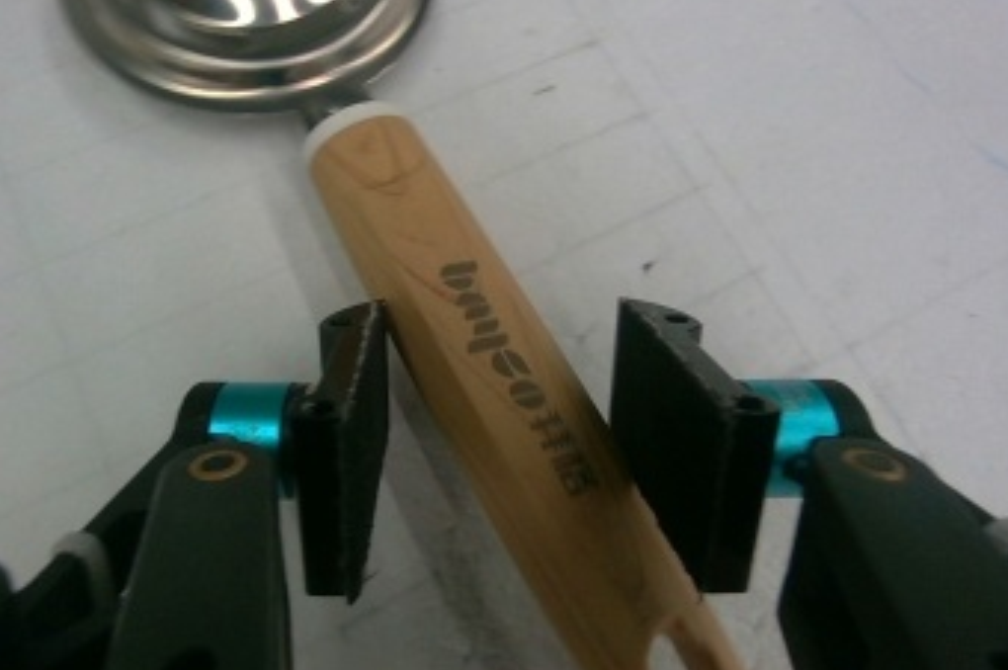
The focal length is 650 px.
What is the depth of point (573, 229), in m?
0.124
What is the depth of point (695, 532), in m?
0.071
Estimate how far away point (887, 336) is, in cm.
12.1
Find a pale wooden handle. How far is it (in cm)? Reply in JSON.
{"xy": [526, 428], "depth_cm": 8.3}
